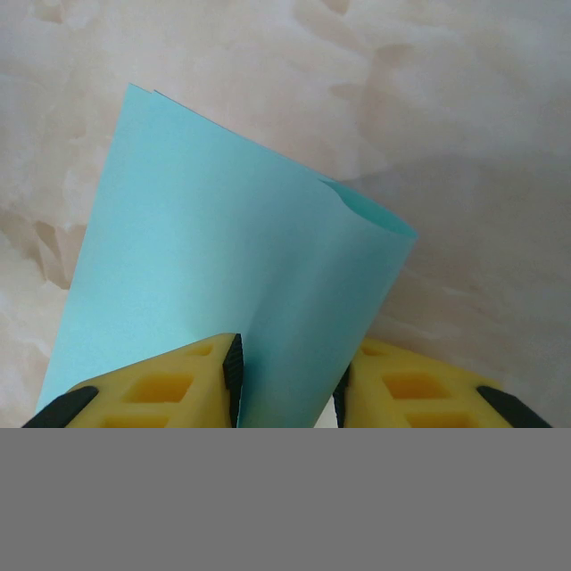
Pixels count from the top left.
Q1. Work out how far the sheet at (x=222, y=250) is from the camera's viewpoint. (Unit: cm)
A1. 10.0cm

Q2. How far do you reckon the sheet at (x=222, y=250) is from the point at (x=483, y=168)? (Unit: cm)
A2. 6.9cm

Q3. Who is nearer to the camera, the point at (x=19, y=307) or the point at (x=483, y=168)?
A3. the point at (x=483, y=168)

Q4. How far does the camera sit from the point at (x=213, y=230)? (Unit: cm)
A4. 10.0cm

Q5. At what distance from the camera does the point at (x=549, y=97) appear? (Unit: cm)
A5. 7.2cm

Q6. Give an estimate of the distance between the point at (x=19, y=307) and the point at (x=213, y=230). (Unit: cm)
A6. 8.9cm

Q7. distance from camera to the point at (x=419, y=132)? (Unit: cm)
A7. 8.0cm

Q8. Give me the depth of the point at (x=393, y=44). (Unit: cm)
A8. 8.0cm

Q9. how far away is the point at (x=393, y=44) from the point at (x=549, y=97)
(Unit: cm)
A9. 3.4cm

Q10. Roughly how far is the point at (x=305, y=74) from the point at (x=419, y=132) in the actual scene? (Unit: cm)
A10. 3.1cm

